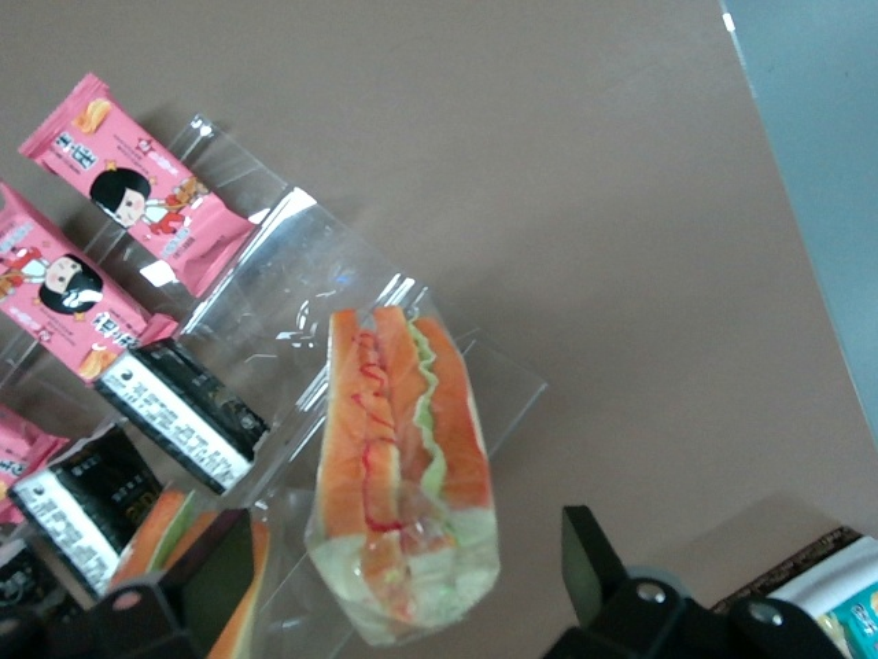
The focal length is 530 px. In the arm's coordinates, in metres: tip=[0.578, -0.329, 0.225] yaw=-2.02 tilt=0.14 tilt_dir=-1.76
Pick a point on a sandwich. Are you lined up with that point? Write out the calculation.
Sandwich: at (402, 474)
Where the gripper would land: (411, 511)
Error right in the picture ≈ -0.003 m
Error up in the picture ≈ 0.013 m
Picture right, in the arm's axes = (cos(yaw), sin(yaw)) = (cos(-2.02), sin(-2.02)) = (-0.434, -0.901)
Picture up, in the arm's axes = (-sin(yaw), cos(yaw)) = (0.901, -0.434)
Move = error right · picture right + error up · picture up = -0.003 · (-0.434, -0.901) + 0.013 · (0.901, -0.434) = (0.013, -0.003) m
Goal = tip + move = (0.578, -0.329) + (0.013, -0.003) = (0.591, -0.332) m
Length of the move = √(0.013² + (-0.003)²) = 0.013 m
Lined up (within 0.02 m)? 0.013 < 0.02, so yes
